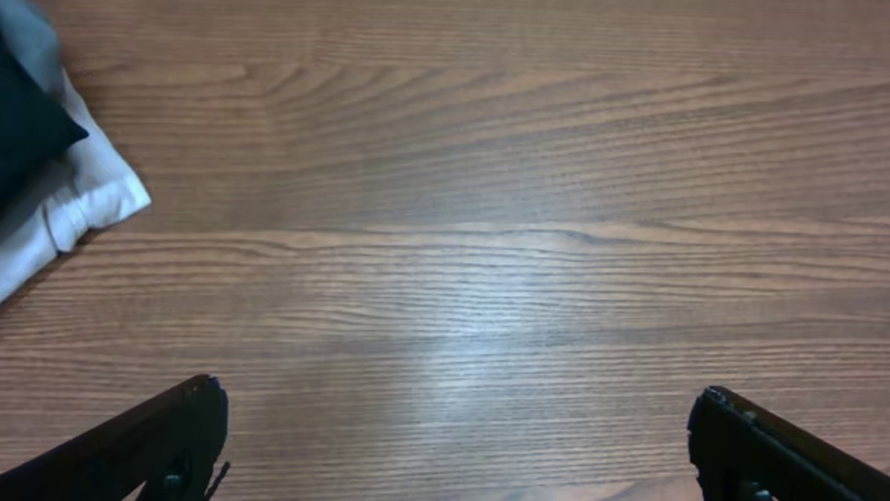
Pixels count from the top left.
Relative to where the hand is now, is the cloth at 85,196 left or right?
Left
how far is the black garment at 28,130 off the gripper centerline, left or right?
Left 19.7 cm
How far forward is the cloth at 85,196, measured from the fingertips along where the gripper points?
18.7 cm
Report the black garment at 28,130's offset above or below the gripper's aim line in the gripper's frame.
Up 1.5 cm
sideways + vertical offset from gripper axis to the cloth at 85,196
Left 21.5 cm, down 3.3 cm
